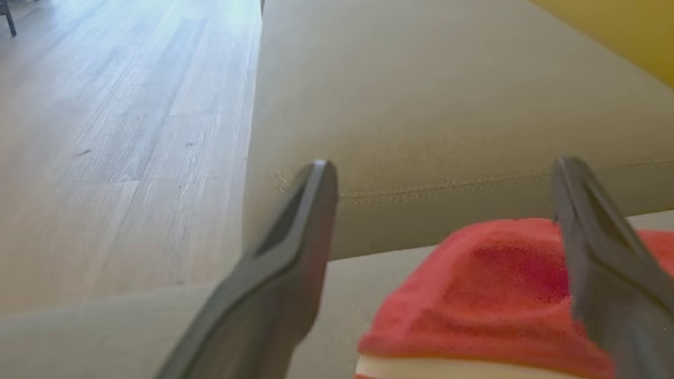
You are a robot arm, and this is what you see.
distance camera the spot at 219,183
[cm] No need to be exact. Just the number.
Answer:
121
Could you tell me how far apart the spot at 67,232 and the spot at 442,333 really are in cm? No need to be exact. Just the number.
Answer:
99
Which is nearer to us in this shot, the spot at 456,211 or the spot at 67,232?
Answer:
spot at 456,211
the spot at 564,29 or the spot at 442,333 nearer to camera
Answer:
spot at 442,333
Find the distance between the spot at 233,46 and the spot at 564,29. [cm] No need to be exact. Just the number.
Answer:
126
